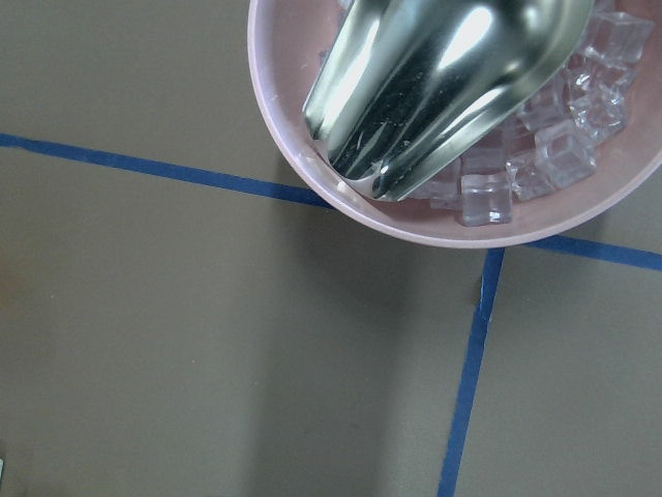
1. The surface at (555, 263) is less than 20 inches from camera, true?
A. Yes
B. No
A. Yes
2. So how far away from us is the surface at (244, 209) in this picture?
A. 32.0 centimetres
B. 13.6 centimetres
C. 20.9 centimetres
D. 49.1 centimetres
A. 32.0 centimetres
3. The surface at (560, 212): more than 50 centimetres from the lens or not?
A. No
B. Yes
A. No
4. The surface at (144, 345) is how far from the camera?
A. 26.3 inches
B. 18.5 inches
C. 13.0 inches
C. 13.0 inches
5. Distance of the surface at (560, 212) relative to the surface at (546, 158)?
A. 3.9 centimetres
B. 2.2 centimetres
A. 3.9 centimetres
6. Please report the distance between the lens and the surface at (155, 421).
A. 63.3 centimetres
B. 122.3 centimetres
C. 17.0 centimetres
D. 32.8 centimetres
D. 32.8 centimetres
